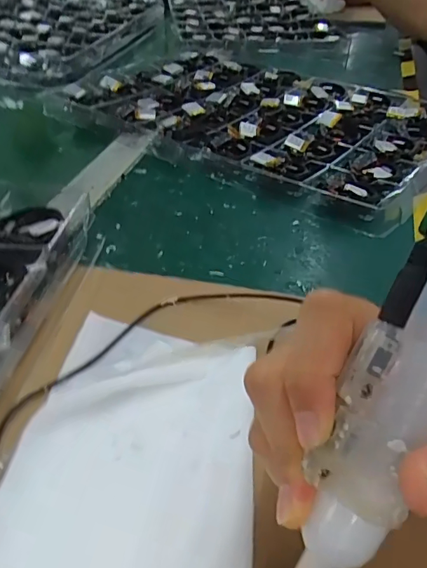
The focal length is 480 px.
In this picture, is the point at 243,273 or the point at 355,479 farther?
the point at 243,273

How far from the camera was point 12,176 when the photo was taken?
0.879 metres

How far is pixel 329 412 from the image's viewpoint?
0.140 meters

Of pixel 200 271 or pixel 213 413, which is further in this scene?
pixel 200 271

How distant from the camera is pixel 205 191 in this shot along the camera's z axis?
459 mm

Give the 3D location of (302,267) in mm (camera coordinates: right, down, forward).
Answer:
(69, -13, 370)

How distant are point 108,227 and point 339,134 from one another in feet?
0.932

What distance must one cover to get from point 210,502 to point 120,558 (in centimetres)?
4.4

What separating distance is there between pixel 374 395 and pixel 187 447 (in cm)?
12.4

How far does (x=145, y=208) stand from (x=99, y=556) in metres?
0.297

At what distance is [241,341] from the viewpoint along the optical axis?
0.293 metres

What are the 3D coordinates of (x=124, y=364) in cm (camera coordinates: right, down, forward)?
(-5.3, 4.8, 28.4)

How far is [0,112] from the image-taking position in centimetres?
76.4

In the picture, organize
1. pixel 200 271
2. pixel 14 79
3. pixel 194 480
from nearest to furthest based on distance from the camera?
1. pixel 194 480
2. pixel 200 271
3. pixel 14 79

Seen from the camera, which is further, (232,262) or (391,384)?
(232,262)

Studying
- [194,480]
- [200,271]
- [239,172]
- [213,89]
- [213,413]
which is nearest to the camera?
[194,480]

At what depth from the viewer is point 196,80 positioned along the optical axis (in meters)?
0.643

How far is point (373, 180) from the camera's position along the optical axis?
447mm

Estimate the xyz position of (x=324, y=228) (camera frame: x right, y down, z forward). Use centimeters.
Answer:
(9.6, -4.8, 41.1)

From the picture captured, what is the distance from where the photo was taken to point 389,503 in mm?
140

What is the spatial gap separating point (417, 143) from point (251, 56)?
1.289 feet

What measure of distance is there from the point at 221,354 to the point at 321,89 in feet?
1.573

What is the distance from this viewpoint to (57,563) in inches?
7.92
